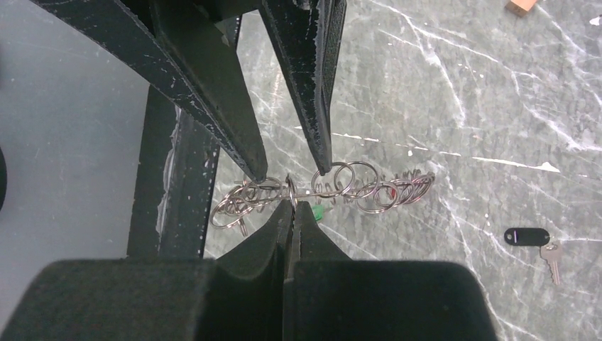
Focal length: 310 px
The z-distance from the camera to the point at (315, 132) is 12.2 cm.
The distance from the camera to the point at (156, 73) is 9.9 cm.
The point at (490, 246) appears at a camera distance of 38.4 cm.
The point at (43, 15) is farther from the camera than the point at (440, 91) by 8.2 cm.
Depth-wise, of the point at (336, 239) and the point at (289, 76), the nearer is the point at (289, 76).
